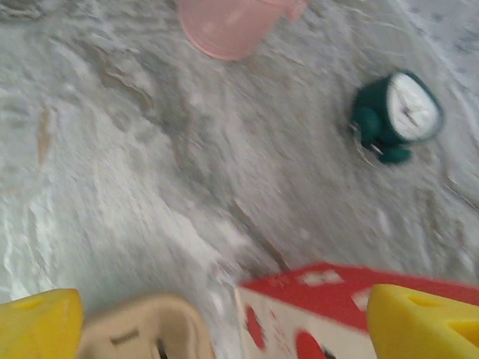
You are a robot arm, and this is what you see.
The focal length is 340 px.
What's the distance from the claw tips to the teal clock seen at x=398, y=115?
About 351 mm.
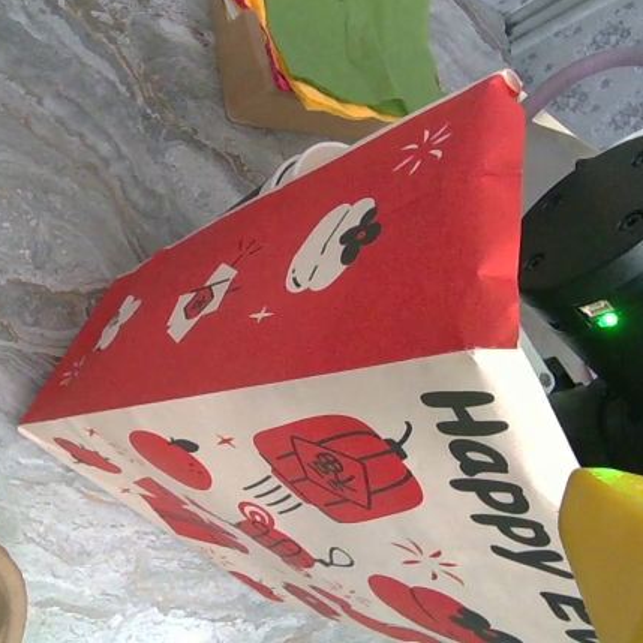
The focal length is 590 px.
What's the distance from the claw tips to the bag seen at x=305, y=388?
About 53 mm.
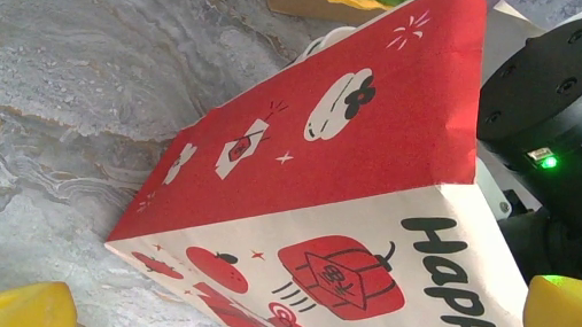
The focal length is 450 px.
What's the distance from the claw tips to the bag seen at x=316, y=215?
About 54 mm.
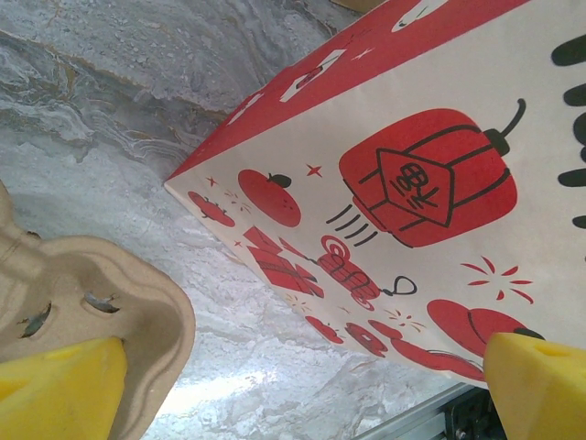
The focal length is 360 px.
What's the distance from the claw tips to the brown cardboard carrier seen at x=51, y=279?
About 171 mm.
